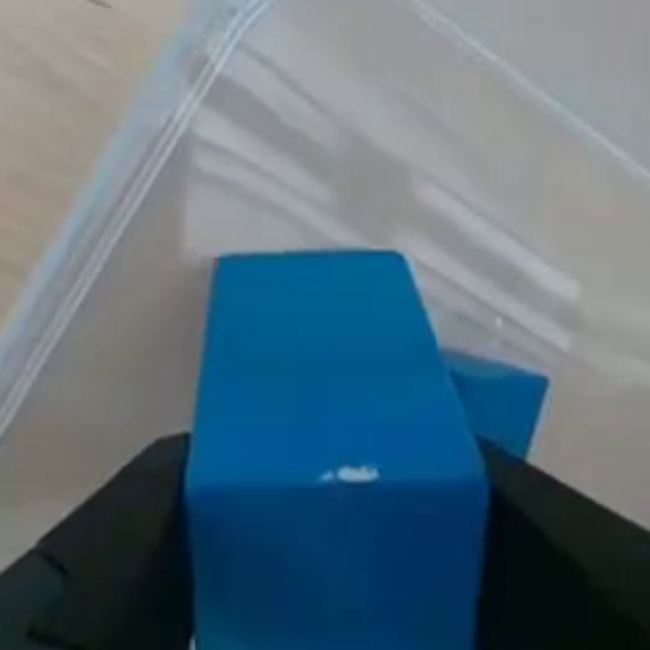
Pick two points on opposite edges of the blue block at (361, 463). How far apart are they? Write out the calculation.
Real span ≈ 3.0 cm
Opposite edges: (188, 463), (480, 463)
Apparent span = 480 − 188 = 292 px
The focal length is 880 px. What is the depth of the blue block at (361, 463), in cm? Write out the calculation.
Distance = focal length × real span / apparent span = 880 × 3.0 / 292 = 9.0 cm
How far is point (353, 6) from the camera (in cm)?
14.0
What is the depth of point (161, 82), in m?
0.137
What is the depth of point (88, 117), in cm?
13.5
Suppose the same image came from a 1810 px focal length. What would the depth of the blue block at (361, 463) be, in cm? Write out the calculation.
Distance = focal length × real span / apparent span = 1810 × 3.0 / 292 = 18.6 cm
